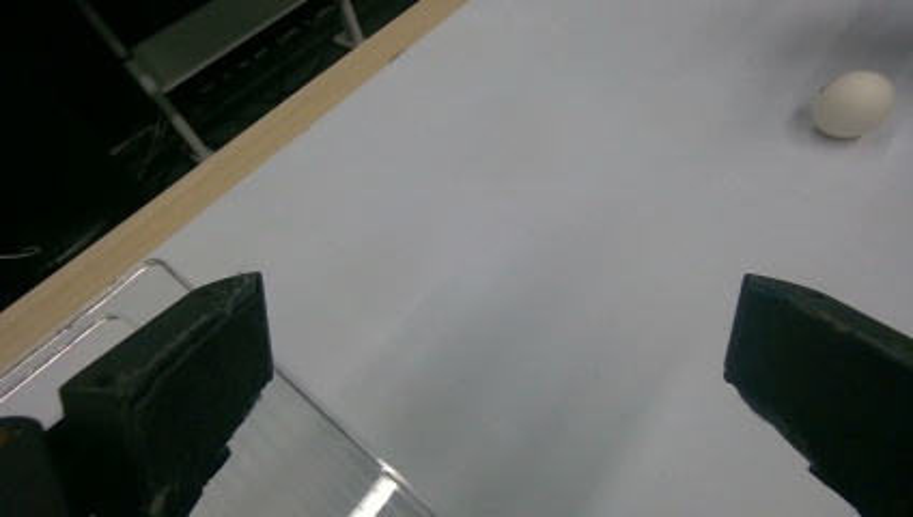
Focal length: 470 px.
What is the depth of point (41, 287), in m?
0.41
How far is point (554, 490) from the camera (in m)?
0.22
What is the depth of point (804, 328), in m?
0.07
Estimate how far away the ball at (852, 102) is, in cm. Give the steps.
Real size ≈ 4.0 cm
Edge pixels: (852, 72), (852, 138)
Size in pixels = 138 − 72 = 66 px
Depth = focal length × real size ÷ size in pixels = 470 × 4.0 ÷ 66 = 28.5 cm
